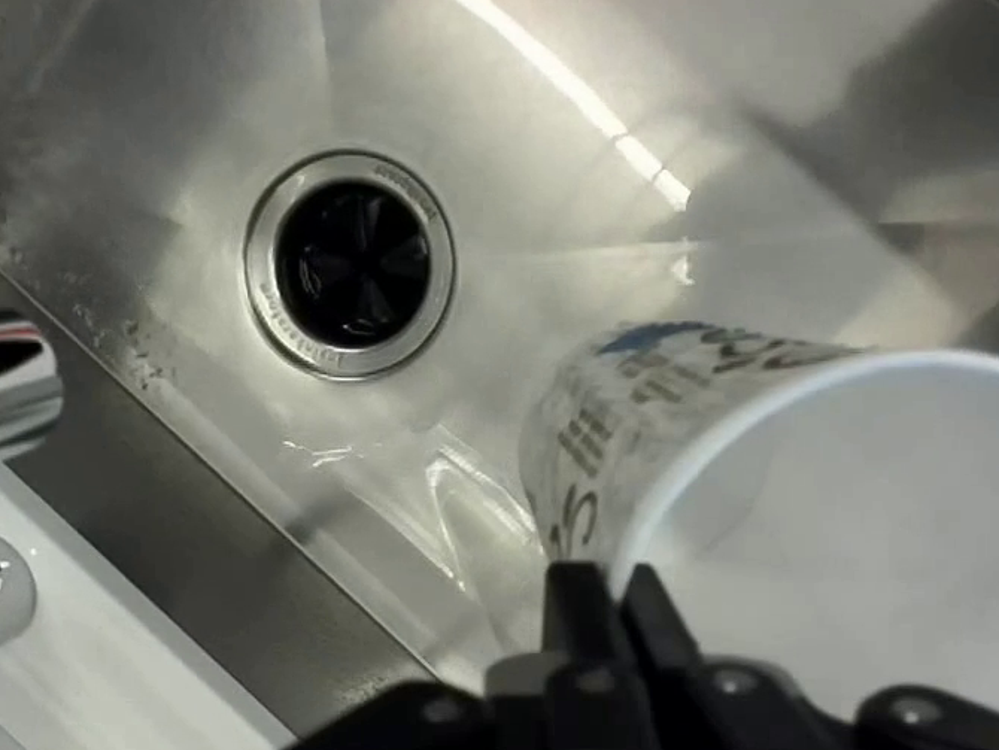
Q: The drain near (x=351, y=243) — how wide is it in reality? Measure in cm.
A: 11.3 centimetres.
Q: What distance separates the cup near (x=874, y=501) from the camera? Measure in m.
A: 0.207 metres.
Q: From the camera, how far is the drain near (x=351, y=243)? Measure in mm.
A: 575 millimetres.
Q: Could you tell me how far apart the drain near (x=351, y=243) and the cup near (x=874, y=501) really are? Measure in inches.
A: 16.2 inches.
